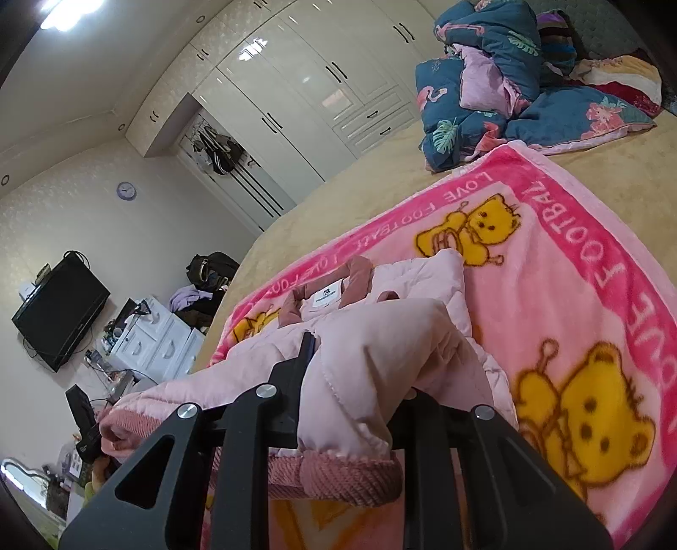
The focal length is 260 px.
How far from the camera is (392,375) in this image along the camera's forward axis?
0.260 feet

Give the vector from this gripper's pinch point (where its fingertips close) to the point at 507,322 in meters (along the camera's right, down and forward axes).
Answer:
(0.211, 0.019, 0.139)

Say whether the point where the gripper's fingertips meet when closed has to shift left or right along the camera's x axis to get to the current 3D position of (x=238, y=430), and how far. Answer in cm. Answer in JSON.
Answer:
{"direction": "left", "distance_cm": 2.9}

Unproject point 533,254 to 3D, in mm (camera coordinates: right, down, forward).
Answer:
(284, -34, 293)

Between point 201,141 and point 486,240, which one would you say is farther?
point 201,141

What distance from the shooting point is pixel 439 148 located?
0.631m

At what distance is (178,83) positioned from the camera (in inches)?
70.33

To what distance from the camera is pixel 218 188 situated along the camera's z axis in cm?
315.4

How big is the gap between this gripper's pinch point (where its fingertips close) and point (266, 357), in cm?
5.2

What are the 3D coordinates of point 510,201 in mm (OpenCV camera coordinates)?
(327, -144, 393)

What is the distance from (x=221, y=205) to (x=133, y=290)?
193.0 cm

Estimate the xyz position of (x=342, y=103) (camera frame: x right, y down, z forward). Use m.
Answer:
(0.057, -1.654, 2.071)

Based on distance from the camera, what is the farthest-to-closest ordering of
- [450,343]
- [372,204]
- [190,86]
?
[190,86], [372,204], [450,343]

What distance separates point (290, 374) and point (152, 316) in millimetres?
1872

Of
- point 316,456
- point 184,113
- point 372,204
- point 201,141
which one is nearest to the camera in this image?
point 316,456

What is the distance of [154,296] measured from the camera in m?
1.548

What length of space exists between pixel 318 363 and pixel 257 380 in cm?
8.2

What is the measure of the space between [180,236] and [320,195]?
186.2 centimetres

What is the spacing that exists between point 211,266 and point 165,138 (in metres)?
1.891

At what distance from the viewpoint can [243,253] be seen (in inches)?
126.84

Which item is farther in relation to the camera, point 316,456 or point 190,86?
point 190,86

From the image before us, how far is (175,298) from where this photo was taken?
1769 millimetres

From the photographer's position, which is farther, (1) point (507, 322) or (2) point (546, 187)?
(2) point (546, 187)

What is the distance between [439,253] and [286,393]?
338mm

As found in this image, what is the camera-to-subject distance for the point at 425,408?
0.243ft

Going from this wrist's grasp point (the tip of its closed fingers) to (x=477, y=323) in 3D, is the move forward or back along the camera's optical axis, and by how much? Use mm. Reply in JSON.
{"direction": "forward", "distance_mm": 173}

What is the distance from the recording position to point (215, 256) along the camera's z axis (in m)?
2.335
